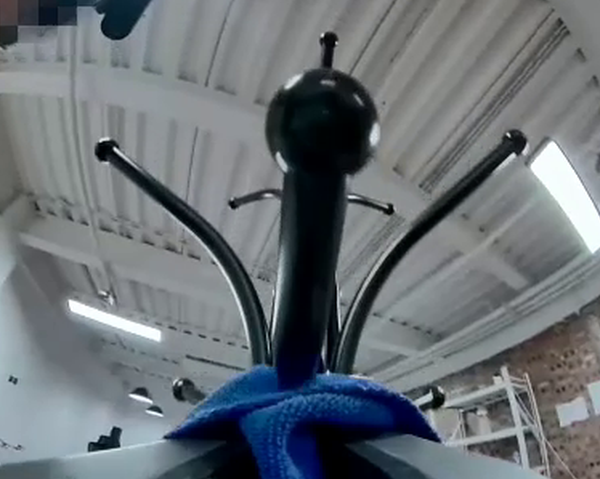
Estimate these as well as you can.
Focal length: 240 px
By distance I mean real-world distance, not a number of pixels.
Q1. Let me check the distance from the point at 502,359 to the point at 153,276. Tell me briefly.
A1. Close to 4.14 m.

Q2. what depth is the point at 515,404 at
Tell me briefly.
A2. The depth is 1.38 m.

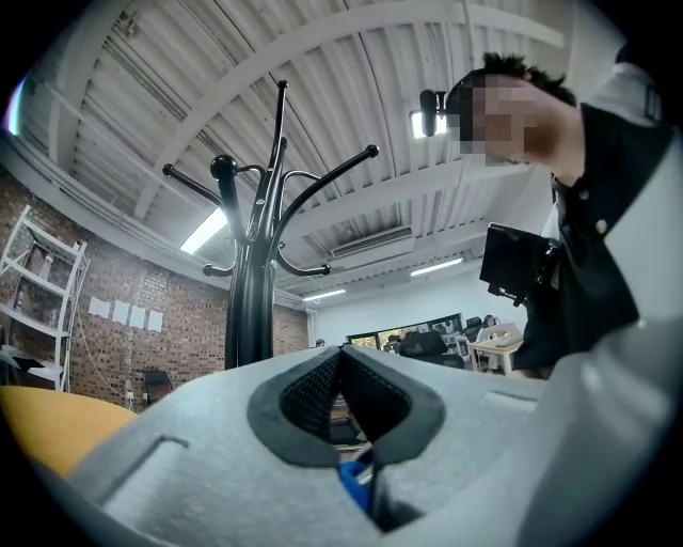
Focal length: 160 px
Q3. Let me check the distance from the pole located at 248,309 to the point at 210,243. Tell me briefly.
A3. Close to 3.42 m.

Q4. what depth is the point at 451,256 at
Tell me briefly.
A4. The depth is 4.13 m.

